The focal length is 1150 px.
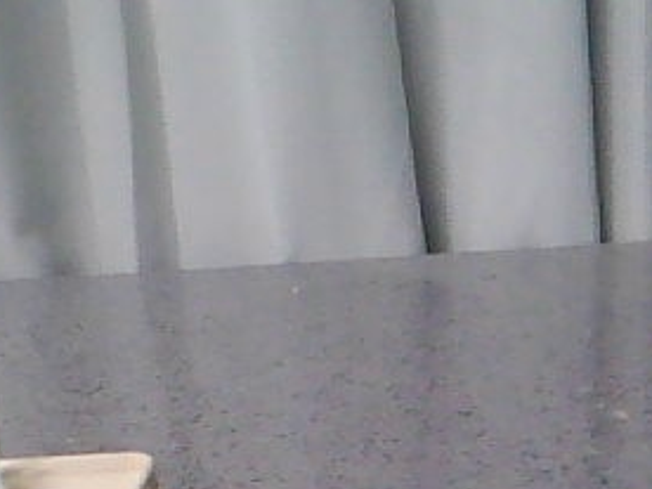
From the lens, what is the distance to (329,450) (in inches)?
17.32

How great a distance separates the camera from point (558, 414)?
45.6 centimetres

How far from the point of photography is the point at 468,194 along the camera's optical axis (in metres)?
0.726

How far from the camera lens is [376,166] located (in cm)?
71.7

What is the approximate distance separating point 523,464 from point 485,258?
0.992 feet

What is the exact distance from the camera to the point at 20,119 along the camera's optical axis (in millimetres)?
728

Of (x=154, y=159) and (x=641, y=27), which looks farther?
(x=154, y=159)

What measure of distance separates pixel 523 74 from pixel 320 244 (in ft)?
0.531

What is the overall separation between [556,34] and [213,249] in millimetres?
254

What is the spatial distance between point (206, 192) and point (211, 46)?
3.62 inches

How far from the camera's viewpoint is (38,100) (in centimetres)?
73.2

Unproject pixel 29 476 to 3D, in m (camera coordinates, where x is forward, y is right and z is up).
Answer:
(0.393, -0.101, -0.079)

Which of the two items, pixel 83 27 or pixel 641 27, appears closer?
pixel 641 27

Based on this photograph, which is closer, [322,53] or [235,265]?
[322,53]

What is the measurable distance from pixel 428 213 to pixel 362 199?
4.6cm

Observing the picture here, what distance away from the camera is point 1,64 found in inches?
28.19

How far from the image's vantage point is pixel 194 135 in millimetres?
746

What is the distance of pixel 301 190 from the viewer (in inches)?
28.36

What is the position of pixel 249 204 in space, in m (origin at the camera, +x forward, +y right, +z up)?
(0.741, -0.049, 0.025)

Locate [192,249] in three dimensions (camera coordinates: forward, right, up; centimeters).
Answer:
(76.2, -8.8, -0.3)

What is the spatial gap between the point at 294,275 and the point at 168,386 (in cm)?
19.3
